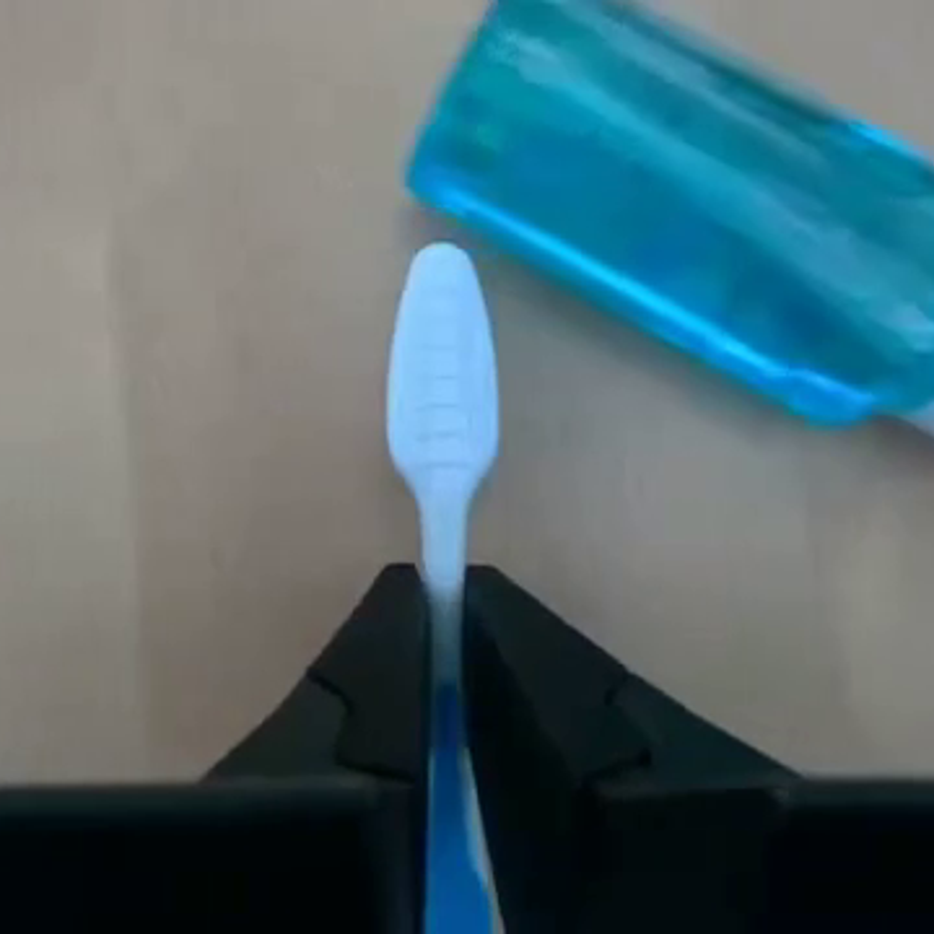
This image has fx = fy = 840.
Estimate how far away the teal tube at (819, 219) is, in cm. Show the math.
True size ≈ 3.5 cm
Edges: (732, 377), (871, 125)
Size in pixels = √((871 - 732)² + (377 - 125)²) = 288 px
Distance = focal length × true size / size in pixels = 840 × 3.5 / 288 = 10.2 cm
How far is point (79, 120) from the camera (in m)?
0.121
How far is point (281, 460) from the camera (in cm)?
11.7
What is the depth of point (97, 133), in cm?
12.1
